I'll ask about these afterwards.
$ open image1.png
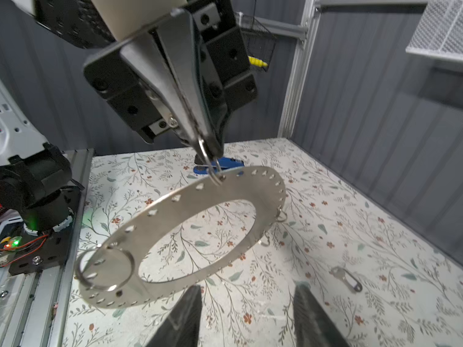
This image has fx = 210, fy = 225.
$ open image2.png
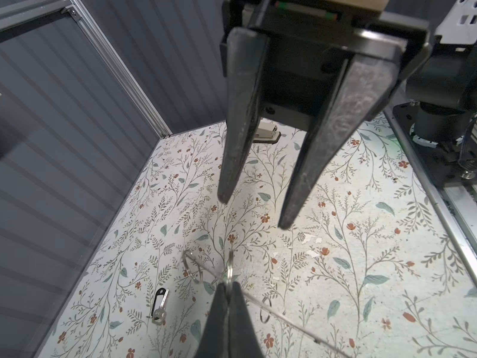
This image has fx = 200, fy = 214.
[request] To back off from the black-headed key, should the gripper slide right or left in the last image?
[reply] Right.
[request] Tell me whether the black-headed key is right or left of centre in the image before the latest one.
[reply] Right.
